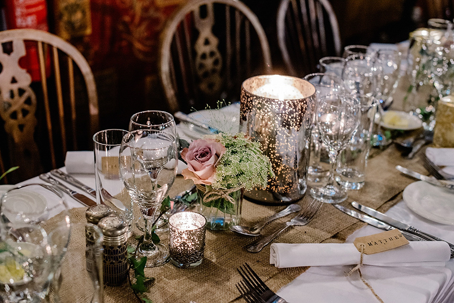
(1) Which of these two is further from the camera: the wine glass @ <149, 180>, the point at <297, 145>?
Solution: point at <297, 145>
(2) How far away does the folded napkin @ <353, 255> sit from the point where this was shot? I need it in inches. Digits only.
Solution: 36.3
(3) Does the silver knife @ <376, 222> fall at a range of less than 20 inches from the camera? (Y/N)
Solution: N.
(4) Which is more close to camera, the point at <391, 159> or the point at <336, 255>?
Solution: point at <336, 255>
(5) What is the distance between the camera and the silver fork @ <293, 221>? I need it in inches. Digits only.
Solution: 39.7
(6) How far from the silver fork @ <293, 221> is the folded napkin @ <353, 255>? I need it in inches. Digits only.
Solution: 4.7
